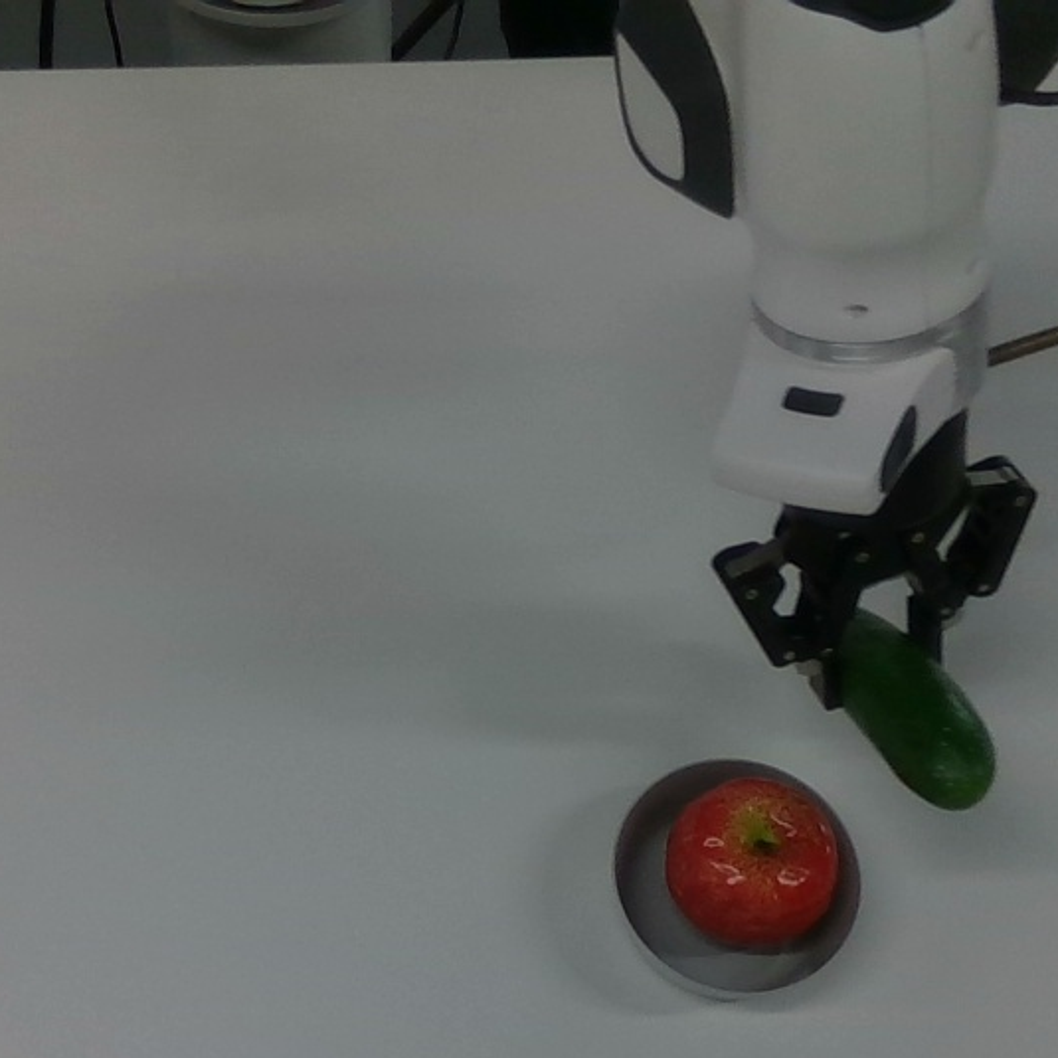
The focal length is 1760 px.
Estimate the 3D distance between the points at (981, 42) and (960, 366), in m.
0.124
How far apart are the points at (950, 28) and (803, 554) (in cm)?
24.0
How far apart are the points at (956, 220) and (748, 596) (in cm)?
19.3
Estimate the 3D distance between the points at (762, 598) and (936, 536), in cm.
8.0
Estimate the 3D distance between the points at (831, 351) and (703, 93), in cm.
10.2
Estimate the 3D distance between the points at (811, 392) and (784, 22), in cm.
13.5
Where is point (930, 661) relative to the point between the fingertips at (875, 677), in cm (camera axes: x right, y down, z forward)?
2.2, -0.7, -1.5
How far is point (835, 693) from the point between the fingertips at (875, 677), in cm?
2.9
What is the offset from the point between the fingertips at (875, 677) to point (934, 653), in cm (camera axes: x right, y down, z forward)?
2.3, -1.1, -1.8
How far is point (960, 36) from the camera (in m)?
0.562
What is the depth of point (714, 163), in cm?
64.3
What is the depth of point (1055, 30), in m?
0.662
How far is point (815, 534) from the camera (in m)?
0.739
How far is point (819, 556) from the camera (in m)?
0.748
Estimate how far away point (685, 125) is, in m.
0.640
